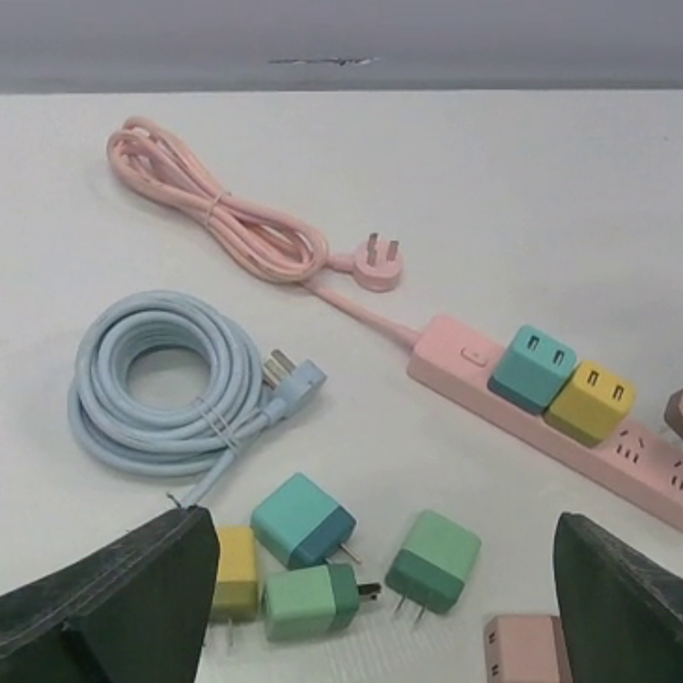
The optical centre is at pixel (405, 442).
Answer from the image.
Write the position of the pink power strip relative to the camera as x, y, z, in inches, using the axes x right, y down, z forward.
Answer:
(5.9, 0.6, 18.9)
Locate the plug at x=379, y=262 in 3D relative to the camera. Output x, y, z in inches, where the axes are x right, y down, z forward.
Answer:
(-0.7, -5.1, 20.7)
